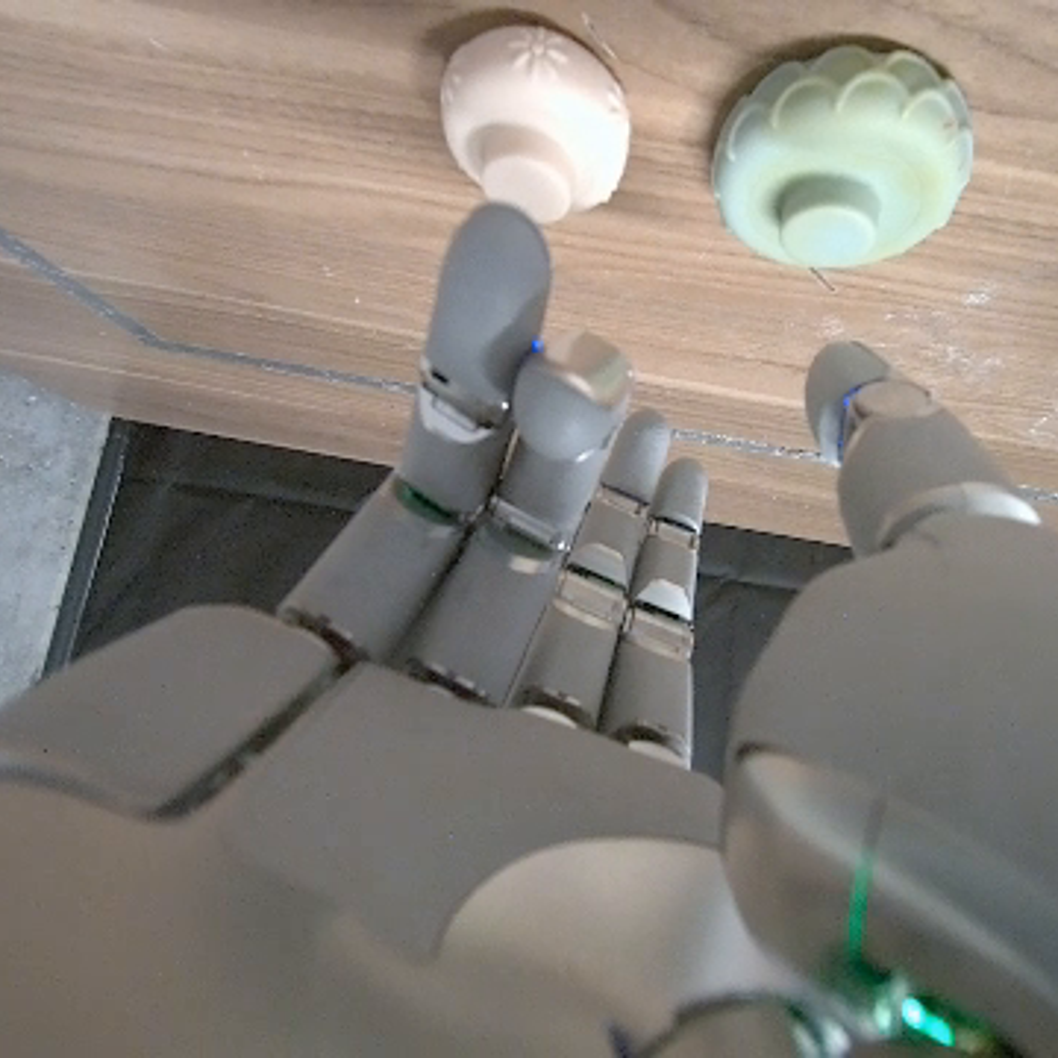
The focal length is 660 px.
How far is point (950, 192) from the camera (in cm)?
16.4
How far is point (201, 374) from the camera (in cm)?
47.3
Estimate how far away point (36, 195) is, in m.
0.27
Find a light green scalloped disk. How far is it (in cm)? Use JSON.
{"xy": [847, 142], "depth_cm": 15.3}
